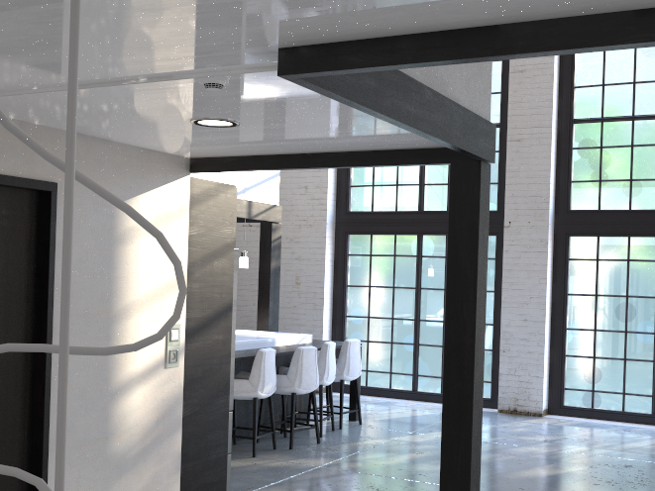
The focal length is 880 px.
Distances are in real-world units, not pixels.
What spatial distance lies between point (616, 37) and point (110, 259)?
3148 millimetres

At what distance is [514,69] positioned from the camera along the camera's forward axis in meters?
10.9

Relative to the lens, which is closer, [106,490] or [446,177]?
[106,490]

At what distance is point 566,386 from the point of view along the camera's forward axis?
1072 centimetres

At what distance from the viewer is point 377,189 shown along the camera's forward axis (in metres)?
12.0

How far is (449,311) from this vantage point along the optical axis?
4.34m

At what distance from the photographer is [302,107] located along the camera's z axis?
3576 millimetres

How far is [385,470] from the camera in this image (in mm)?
7261

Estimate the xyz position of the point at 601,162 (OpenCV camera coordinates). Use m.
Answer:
(3.31, -0.99, 10.67)

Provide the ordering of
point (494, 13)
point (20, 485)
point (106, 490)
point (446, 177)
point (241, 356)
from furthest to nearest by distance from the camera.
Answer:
1. point (446, 177)
2. point (241, 356)
3. point (106, 490)
4. point (20, 485)
5. point (494, 13)

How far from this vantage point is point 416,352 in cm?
1162

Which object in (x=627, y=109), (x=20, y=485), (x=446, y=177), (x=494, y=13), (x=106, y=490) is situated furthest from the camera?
(x=446, y=177)

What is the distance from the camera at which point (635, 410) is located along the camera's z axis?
10339 mm

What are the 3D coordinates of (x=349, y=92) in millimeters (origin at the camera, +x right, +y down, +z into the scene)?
(73, -515, 2980)

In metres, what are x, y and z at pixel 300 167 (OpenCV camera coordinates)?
(-0.15, -0.43, 4.92)

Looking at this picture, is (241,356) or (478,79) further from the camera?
(241,356)

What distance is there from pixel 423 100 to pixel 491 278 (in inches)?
311

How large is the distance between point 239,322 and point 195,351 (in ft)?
23.5

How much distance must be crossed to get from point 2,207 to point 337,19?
93.3 inches

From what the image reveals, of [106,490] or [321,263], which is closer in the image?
[106,490]

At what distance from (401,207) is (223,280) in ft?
21.0

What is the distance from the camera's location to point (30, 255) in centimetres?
425

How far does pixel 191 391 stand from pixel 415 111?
2.69 metres
